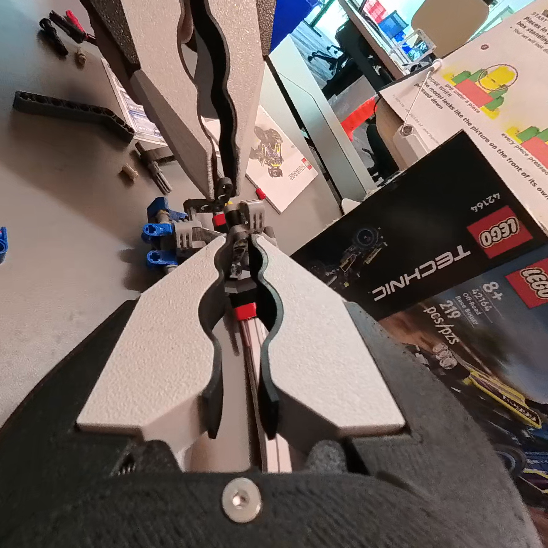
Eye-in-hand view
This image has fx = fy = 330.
**From this vantage point, how far off is pixel x=77, y=70?
A. 454 millimetres B. 99 millimetres C. 212 millimetres**
C. 212 millimetres

**dist the long black beam at x=71, y=114 to the assembly at x=187, y=231?
A. 109 millimetres B. 205 millimetres**
A. 109 millimetres

**Nearer to camera: the long black beam at x=71, y=114, or the assembly at x=187, y=231?
A. the long black beam B. the assembly**
B. the assembly

**Please report the distance between the lens and the box at x=468, y=300.
A. 67 millimetres B. 115 millimetres C. 196 millimetres**
C. 196 millimetres

**I want to know how far pixel x=89, y=318 is from the camera.
A. 507 millimetres B. 267 millimetres C. 141 millimetres**
C. 141 millimetres

